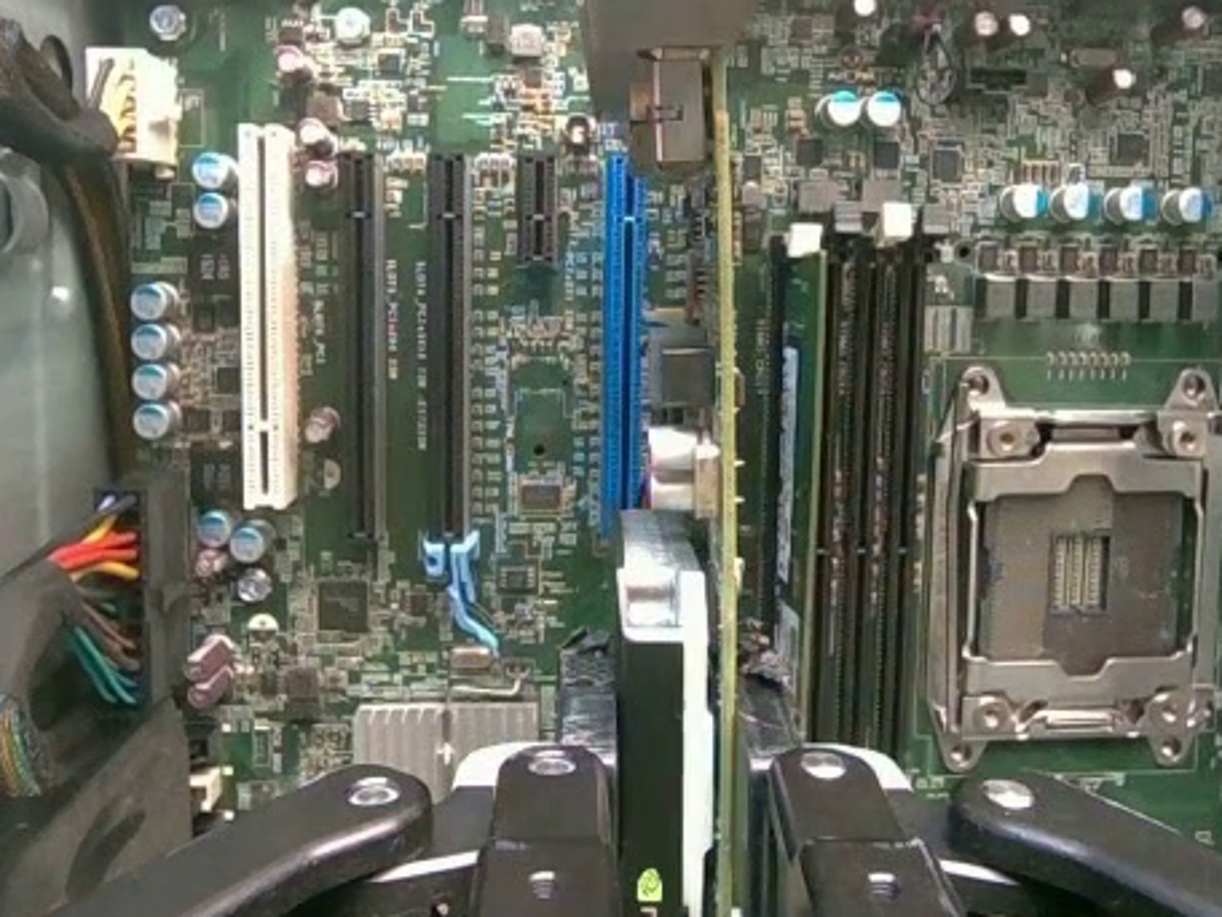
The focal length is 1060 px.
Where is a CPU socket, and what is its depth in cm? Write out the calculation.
Location: (1081, 518)
Edge pixels: (1074, 737), (1078, 410)
Apparent span = √((1078 − 1074)² + (737 − 410)²) = 327 px
Physical span ≈ 8.3 cm
Distance from the camera = focal length × physical span ÷ apparent span = 1060 × 8.3 ÷ 327 = 26.9 cm
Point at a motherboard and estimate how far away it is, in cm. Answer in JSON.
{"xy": [1033, 213], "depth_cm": 25.0}
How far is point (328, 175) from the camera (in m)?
0.237
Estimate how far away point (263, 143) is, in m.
0.233
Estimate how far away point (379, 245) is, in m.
0.247
